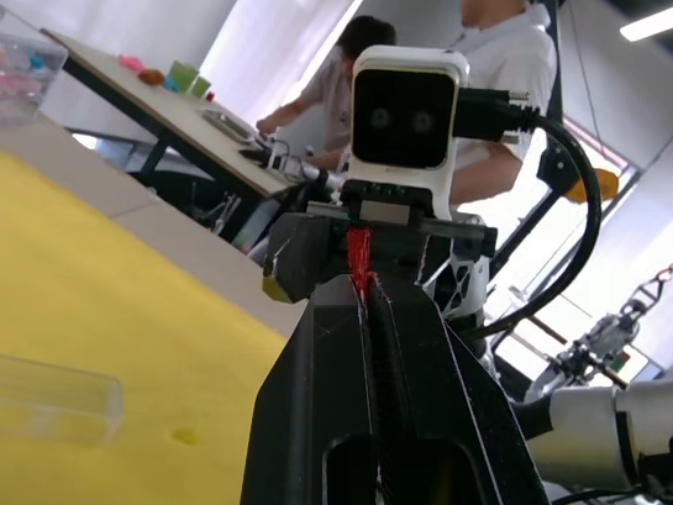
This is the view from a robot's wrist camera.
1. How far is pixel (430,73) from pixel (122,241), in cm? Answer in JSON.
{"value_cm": 42.9}
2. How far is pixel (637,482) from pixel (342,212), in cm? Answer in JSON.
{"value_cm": 26.6}
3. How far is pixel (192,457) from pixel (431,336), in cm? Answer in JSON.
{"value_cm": 30.1}
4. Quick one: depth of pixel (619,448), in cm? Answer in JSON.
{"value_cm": 31.9}
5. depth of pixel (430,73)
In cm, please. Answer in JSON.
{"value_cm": 20.0}
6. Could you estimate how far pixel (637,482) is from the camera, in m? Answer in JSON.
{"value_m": 0.311}
